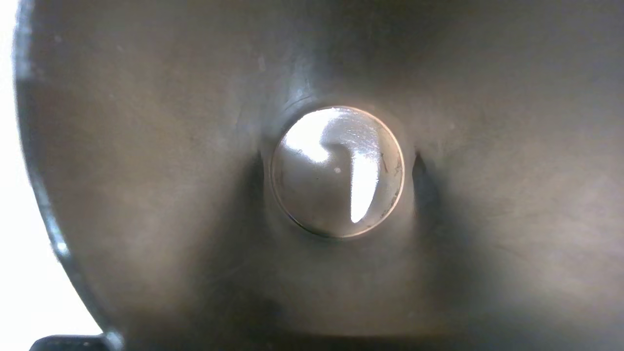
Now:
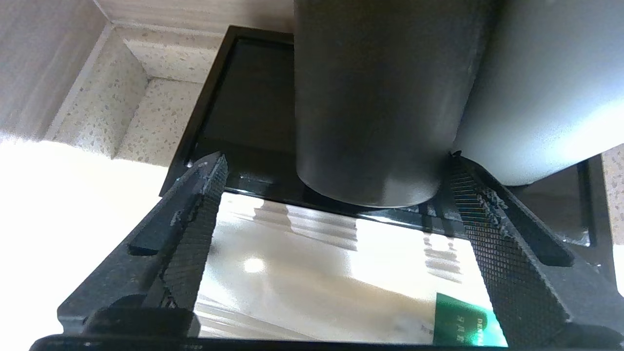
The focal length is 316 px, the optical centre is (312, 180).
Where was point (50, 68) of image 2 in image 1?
out of view
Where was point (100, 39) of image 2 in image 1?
out of view
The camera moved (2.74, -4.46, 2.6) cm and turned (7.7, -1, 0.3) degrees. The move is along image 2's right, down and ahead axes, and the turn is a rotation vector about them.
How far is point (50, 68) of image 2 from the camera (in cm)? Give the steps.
Same point in image 1: out of view, so can't triangulate
Depth ≈ 19.4 cm
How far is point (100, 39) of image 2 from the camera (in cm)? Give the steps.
Same point in image 1: out of view, so can't triangulate
Depth ≈ 22.4 cm
